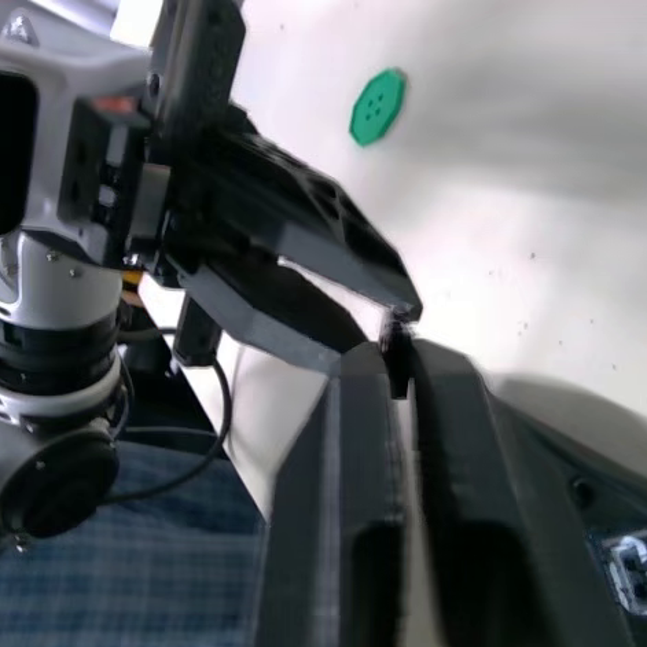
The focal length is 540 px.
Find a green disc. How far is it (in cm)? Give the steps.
Location: (378, 107)
Endpoints: (357, 143), (398, 69)
Apparent size = sqrt((398 - 357)^2 + (143 - 69)^2) = 85 px
True size: about 4.7 cm
Distance from the camera = focal length * true size / apparent size = 540 * 4.7 / 85 = 29.9 cm
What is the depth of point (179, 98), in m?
0.128
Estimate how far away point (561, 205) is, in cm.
20.4
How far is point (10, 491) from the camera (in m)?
0.271
